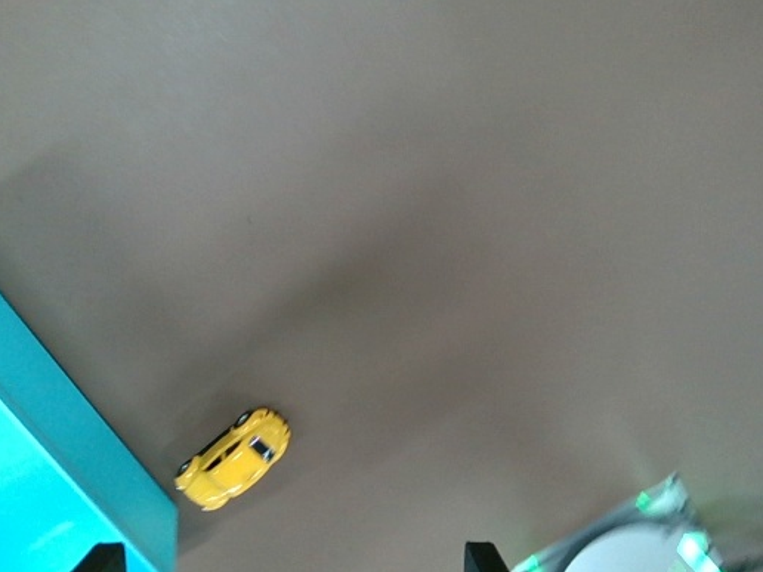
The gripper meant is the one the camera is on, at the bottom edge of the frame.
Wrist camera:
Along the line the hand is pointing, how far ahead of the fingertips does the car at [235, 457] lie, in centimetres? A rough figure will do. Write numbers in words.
thirty centimetres
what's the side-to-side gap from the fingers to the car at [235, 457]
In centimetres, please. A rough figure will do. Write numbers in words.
seven centimetres left
